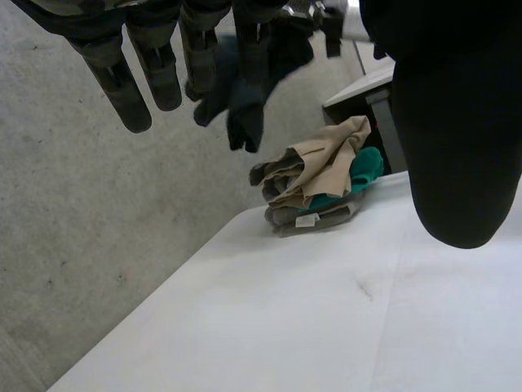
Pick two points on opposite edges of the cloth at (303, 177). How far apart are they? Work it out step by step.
Real span ≈ 22.3 cm
Edges: (265, 198), (360, 147)
Span in pixels = √((360 − 265)² + (198 − 147)²) = 108 px
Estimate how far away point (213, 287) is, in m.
0.618
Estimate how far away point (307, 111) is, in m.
1.599
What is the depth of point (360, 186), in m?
0.617
